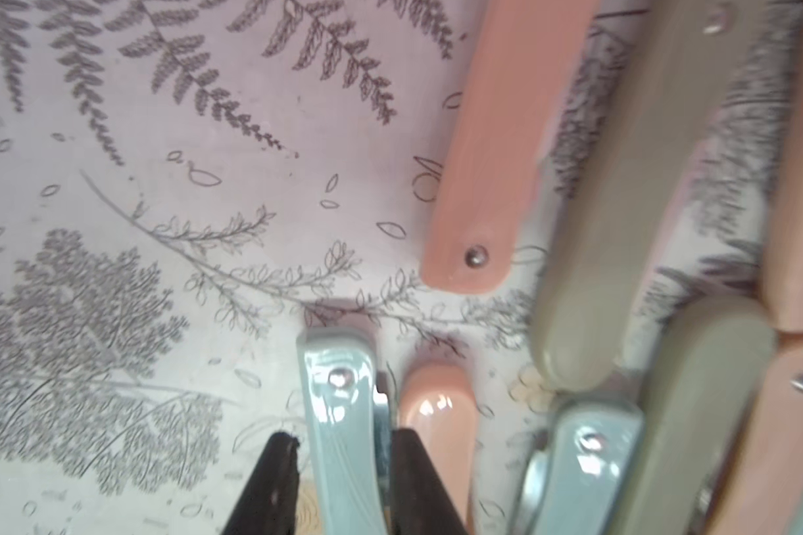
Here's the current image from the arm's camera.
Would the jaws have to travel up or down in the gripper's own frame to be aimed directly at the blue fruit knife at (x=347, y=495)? Down.
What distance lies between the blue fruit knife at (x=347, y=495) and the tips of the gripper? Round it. 4 centimetres.
